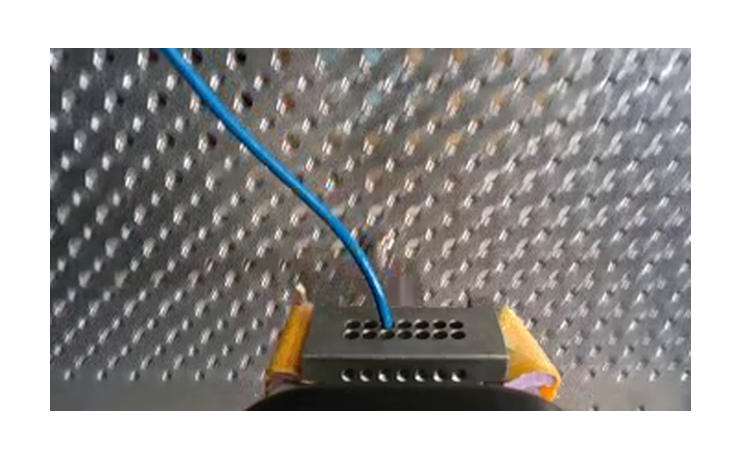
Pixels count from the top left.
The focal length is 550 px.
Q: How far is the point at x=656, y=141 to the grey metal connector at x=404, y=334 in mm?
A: about 218 millimetres
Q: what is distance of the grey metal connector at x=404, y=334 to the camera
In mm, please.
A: about 115 millimetres
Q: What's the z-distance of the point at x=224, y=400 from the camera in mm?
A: about 356 millimetres
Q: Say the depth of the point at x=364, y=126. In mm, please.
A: about 270 millimetres
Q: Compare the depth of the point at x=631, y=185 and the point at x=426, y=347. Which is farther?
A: the point at x=631, y=185
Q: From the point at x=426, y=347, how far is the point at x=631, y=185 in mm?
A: about 214 millimetres
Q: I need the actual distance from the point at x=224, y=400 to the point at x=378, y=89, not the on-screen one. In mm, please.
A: about 221 millimetres
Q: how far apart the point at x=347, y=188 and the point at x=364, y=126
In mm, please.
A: about 34 millimetres
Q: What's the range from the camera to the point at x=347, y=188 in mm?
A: about 285 millimetres
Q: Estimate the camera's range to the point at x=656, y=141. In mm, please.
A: about 272 millimetres
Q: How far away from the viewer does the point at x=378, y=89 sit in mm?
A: about 262 millimetres
